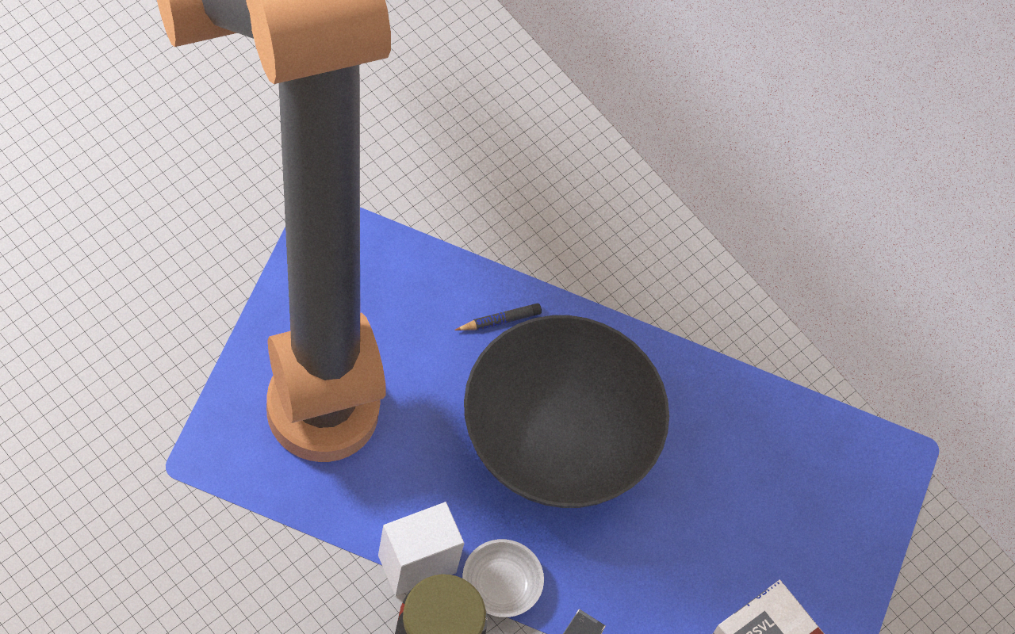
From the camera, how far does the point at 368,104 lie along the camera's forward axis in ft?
7.672

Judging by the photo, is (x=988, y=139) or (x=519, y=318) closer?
(x=519, y=318)

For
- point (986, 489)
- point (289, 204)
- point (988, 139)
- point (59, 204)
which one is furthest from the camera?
point (988, 139)

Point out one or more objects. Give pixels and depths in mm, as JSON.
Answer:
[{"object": "marker", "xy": [502, 318], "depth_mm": 2237}, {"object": "bowl", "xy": [505, 577], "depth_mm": 2130}]

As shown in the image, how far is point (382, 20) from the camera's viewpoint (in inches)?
65.59

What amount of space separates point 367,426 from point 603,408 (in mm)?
237

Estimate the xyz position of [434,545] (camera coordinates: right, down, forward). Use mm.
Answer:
(-67, 208, 2048)

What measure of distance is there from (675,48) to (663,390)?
116.9 centimetres

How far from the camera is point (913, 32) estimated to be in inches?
129.27

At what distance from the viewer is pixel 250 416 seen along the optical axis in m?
2.176

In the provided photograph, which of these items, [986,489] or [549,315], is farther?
[986,489]

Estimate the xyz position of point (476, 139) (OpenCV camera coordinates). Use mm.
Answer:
(-32, -185, 2335)

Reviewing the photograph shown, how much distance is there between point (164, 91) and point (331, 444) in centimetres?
43.9

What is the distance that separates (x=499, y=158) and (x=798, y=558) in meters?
0.515

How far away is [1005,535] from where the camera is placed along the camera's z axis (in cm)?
296.2

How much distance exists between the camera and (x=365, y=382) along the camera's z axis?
206.4cm

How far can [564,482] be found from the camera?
2.175 meters

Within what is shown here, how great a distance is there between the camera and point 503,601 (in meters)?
2.120
